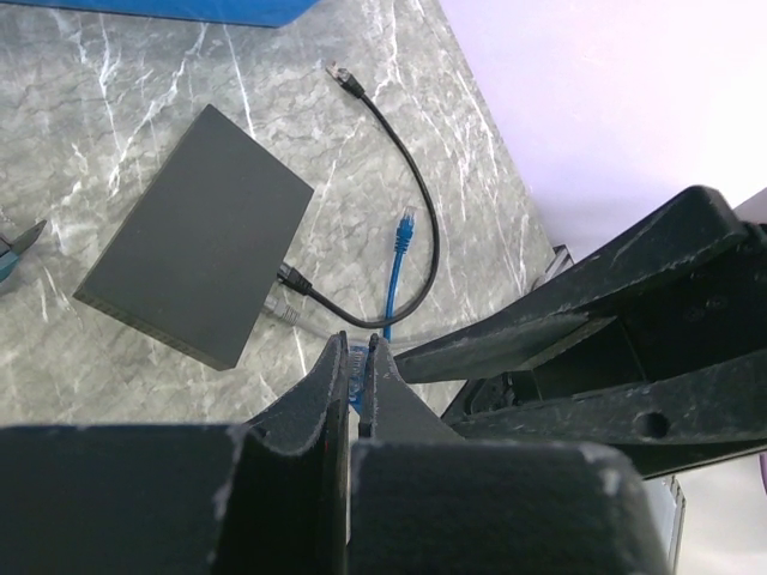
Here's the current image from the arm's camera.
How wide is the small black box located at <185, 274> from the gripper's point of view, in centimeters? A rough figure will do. 10cm
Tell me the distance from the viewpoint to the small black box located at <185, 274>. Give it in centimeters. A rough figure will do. 29cm
